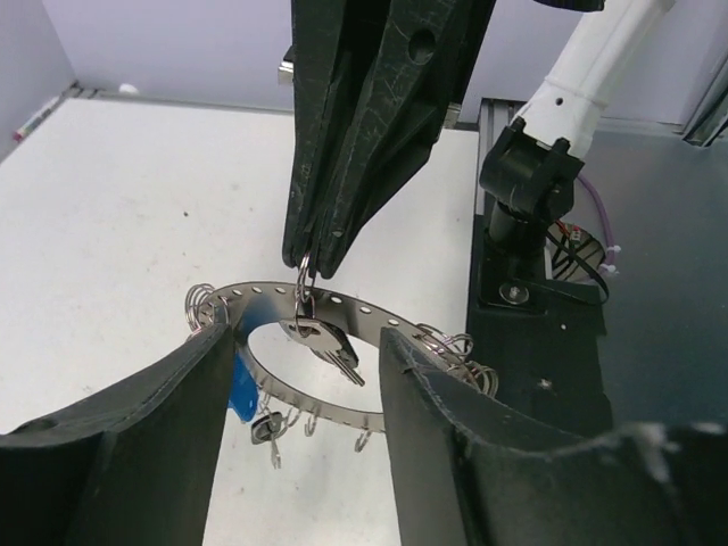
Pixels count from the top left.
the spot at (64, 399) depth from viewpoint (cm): 45.6
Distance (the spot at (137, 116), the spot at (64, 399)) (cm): 51.1
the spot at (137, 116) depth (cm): 78.4
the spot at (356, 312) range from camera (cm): 18.2
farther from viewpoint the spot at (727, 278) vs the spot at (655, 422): spot at (727, 278)
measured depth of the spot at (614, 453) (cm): 3.7
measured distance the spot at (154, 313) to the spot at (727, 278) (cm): 63.4
